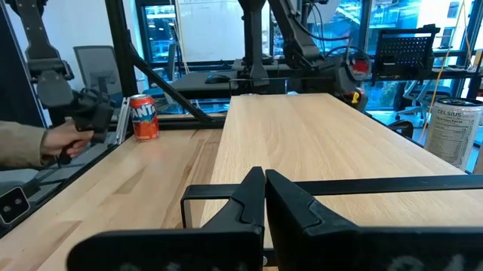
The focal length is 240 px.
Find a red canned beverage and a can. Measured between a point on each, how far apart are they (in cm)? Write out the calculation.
Red canned beverage: pixel (143, 114), depth: about 67.3 cm
Can: pixel (456, 111), depth: about 34.3 cm
Difference across the image: about 58.2 cm
Depth difference = 67.3 - 34.3 = 33.0 cm
Straight-line distance = sqrt(difference across the image^2 + depth difference^2) = sqrt(58.2^2 + 33.0^2) = 66.9 cm
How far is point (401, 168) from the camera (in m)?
0.197
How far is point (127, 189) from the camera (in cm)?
45.3
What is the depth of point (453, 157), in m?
0.361
